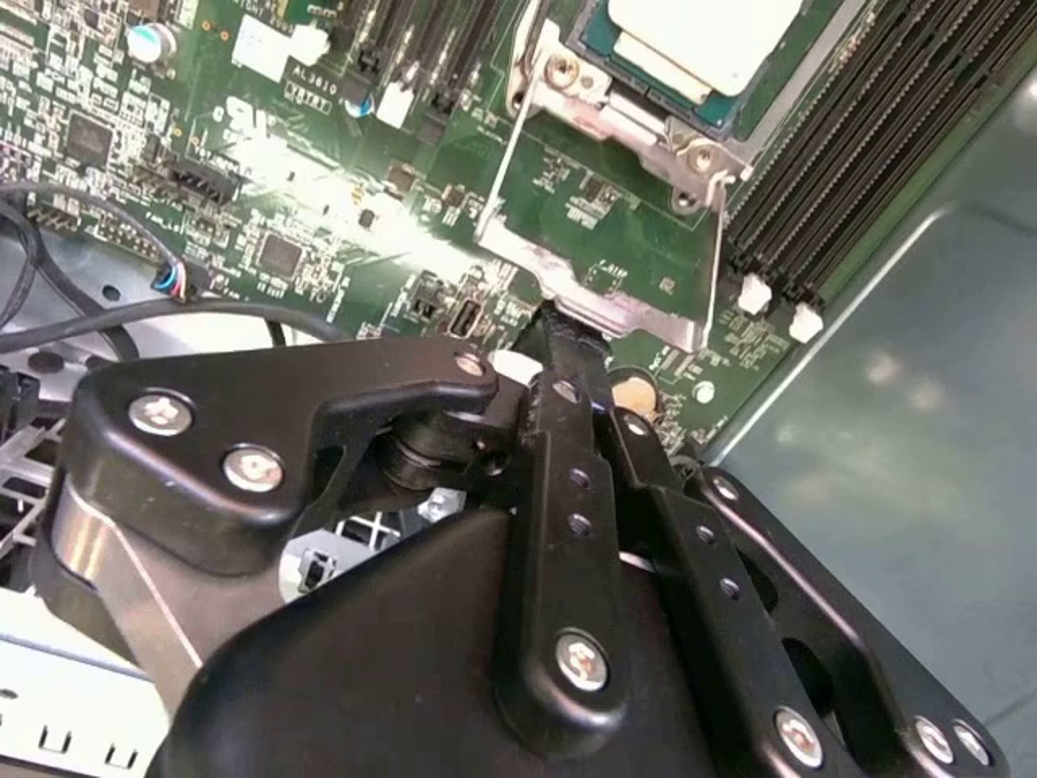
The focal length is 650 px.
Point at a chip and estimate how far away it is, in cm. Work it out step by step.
Pixel: (88, 141)
Endpoints: (67, 135), (111, 146)
Size in the image = sqrt((111 - 67)**2 + (146 - 135)**2) = 45 px
Physical size ~ 1.2 cm
Distance from the camera = focal length * physical size / size in the image = 650 * 1.2 / 45 = 17.3 cm
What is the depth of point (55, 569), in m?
0.074
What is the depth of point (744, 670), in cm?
7.1
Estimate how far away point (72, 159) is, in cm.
18.1
